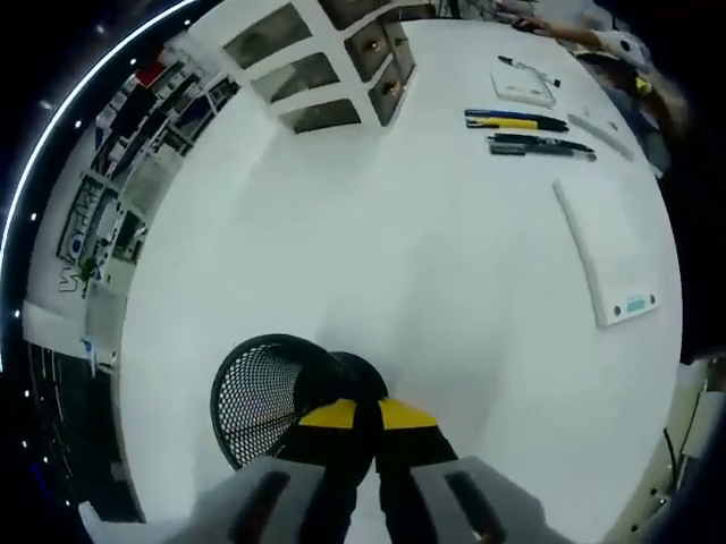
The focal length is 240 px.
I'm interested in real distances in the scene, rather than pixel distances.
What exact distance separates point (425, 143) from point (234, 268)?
282mm

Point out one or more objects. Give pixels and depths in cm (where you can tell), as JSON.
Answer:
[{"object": "black mesh pen cup", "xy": [263, 397]}, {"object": "white desk", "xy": [374, 261], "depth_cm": 21.2}, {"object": "long white ruler-like strip", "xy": [590, 255]}]

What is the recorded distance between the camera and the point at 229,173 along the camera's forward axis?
0.363 m

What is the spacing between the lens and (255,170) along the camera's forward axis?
1.073 ft

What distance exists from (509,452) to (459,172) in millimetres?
256

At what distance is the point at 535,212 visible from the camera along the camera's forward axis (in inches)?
6.69

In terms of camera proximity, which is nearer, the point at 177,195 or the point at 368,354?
the point at 368,354

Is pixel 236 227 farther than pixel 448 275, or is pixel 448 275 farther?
pixel 236 227

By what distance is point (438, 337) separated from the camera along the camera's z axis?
6.97 inches

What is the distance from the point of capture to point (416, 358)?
0.178 meters

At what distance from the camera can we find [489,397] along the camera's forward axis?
0.151m

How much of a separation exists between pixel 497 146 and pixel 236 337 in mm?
361

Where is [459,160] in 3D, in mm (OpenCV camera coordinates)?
(94, -131, 208)

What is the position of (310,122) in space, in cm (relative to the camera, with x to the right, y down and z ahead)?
(-8.0, -22.9, 26.8)

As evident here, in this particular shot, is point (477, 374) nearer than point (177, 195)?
Yes

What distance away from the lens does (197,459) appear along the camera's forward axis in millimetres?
232

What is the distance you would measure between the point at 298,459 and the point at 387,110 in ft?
1.054

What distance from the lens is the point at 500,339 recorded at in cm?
15.9
